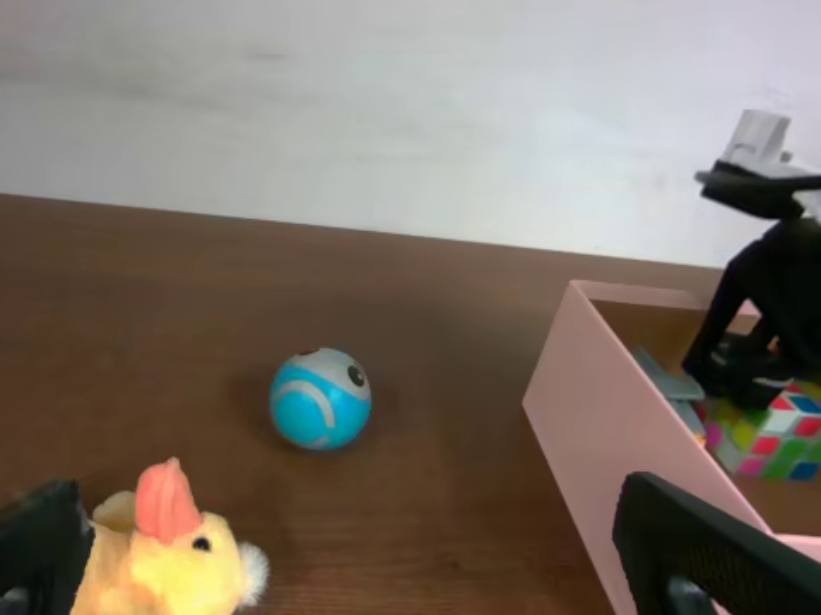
(1) Pulled directly away from the camera, would the colour cube @ (772, 443) lead the way ahead of the yellow plush duck?
Solution: yes
(2) Suppose the colour cube @ (772, 443) and the yellow plush duck were shifted, keeping their distances from the camera, so it looked straight through both. Which would be at the back, the colour cube @ (772, 443) or the yellow plush duck?
Solution: the colour cube
(3) Sweeping your gaze down the frame from its upper edge, which would you notice first, the yellow plush duck or the blue-striped ball?
Solution: the blue-striped ball
(4) To bring the colour cube @ (772, 443) to the middle of the view, should the viewport pan left or right?
Solution: right
(5) Which side edge of the image is the yellow plush duck not nearer to than the blue-striped ball, left or right?
Solution: right
(6) To nest the colour cube @ (772, 443) onto the yellow plush duck, which horizontal direction must the colour cube @ (772, 443) move as the camera sees it: left or right?
Solution: left
